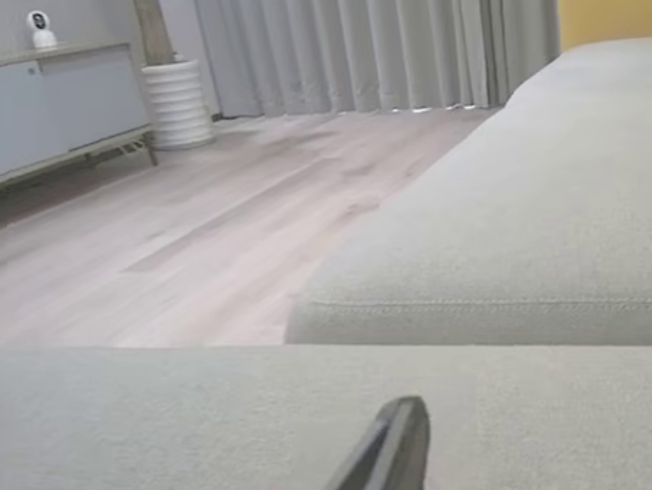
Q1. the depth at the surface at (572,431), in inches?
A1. 13.7 inches

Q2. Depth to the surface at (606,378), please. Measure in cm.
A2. 39.9 centimeters

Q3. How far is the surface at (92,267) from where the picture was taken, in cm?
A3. 218.5 centimeters

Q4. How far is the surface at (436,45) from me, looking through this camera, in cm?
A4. 389.4 centimeters

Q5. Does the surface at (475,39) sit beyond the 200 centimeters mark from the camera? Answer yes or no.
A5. yes

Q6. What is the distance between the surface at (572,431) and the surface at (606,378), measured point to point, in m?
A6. 0.068 meters

